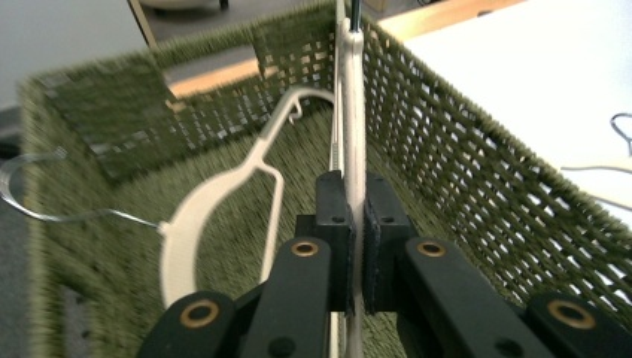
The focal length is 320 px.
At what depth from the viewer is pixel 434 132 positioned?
249 millimetres

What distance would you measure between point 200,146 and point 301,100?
11.9 centimetres

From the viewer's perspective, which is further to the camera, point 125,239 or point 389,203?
point 125,239

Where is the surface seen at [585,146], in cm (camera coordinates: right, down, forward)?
(29.6, -3.5, 35.3)

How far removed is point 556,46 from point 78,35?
1348 mm

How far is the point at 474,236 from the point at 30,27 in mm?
1361

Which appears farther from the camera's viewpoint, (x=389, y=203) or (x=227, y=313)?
(x=389, y=203)

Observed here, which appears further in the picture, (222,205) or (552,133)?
(552,133)

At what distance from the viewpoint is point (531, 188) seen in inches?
7.59

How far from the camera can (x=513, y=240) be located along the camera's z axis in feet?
0.726

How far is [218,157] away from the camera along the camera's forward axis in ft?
1.068

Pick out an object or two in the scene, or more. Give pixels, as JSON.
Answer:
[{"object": "cream hanger", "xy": [352, 112]}]

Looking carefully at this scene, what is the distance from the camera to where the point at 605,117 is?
38.3 centimetres

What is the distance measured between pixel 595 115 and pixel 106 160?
21.02 inches

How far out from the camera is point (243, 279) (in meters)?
0.256

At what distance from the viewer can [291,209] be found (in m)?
0.293

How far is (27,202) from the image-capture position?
16.3cm

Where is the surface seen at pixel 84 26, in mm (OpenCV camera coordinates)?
(-786, -518, 1086)
